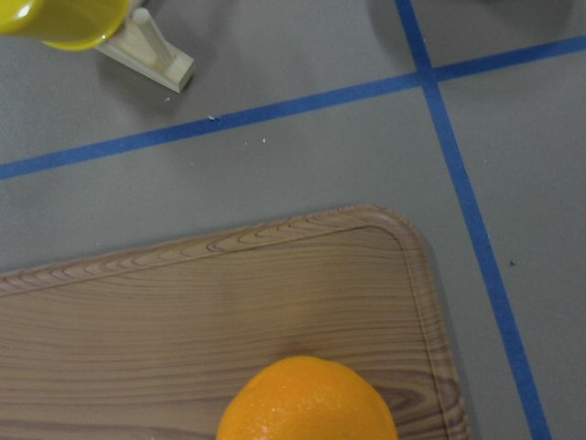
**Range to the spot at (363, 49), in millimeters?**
about 270 mm

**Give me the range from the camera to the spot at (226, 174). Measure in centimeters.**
about 25.7 cm

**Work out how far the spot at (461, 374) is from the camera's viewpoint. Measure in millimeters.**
about 230 mm

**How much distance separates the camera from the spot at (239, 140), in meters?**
about 0.261 m

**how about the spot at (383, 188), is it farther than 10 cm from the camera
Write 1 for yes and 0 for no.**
1

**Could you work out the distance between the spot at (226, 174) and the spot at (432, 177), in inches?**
about 4.8 in

